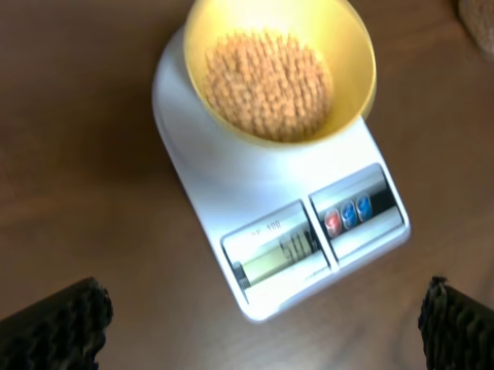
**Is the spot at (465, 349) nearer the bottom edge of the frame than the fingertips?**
yes

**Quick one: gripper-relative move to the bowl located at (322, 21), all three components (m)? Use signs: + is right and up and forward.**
(+0.037, +0.073, +0.187)

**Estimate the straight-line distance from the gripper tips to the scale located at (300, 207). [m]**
0.157

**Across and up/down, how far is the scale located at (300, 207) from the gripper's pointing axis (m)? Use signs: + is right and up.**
(+0.023, -0.052)

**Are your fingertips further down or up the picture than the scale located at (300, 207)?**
down

